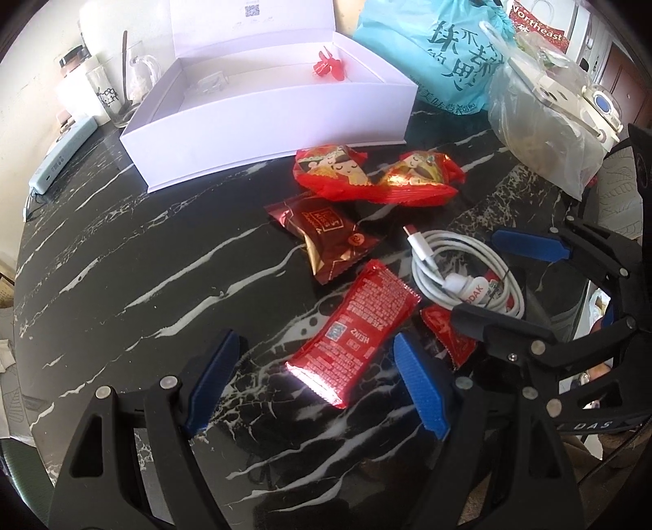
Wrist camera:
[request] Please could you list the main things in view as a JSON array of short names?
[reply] ["open pale box", "red wrapped packets", "brown-red wrapped packet", "coiled white cable", "blue plastic bag", "clear plastic bag", "black marble-patterned table", "black gripper arms with blue pads"]
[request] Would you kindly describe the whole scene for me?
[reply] Several shiny wrapped packets and a coiled cable lie on a dark, marble-patterned table. Behind them are an open pale box and some plastic bags, with a few other items towards the back left. Black gripper arms with blue pads reach in from the bottom and right of the view.
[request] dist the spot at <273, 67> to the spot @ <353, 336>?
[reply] Around 357mm.
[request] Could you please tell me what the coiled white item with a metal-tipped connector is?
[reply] A charging cable
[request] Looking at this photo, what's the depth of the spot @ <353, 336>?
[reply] Around 112mm.
